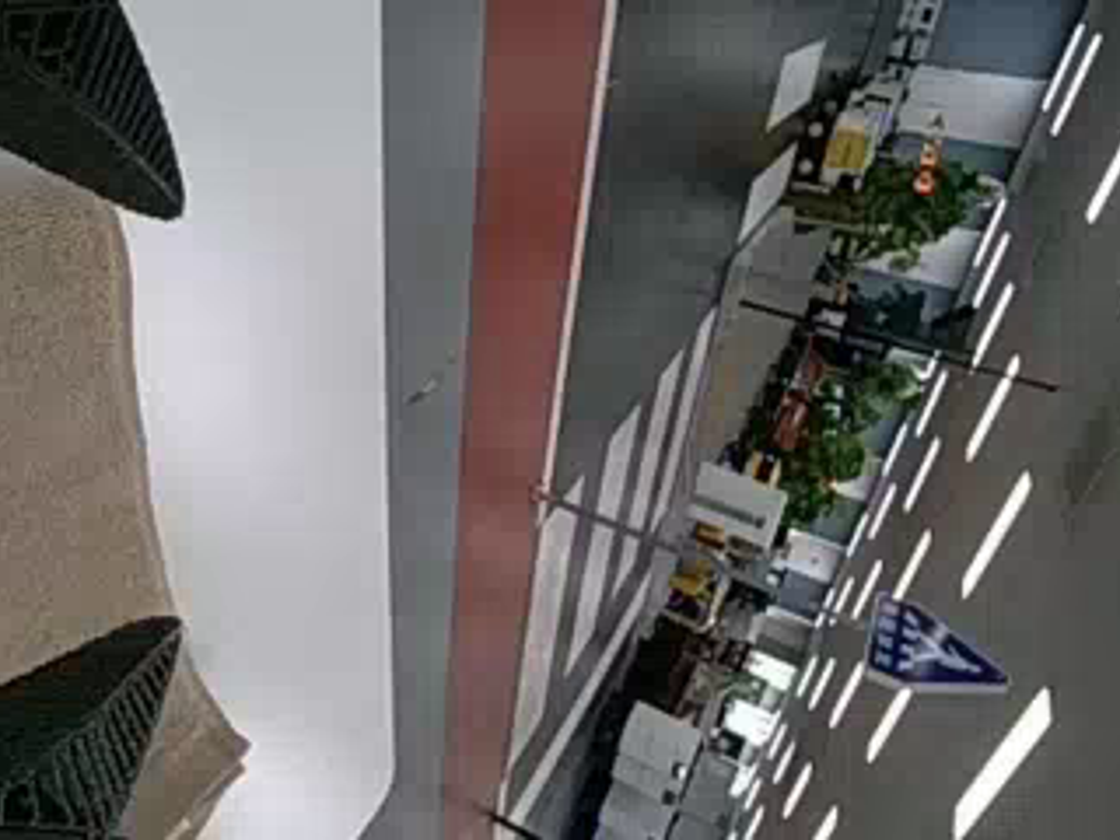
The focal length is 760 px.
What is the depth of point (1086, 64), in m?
9.590
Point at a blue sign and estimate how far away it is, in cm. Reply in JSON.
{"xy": [932, 659], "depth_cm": 287.1}
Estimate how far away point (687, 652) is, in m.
9.368
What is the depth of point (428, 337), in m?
2.283
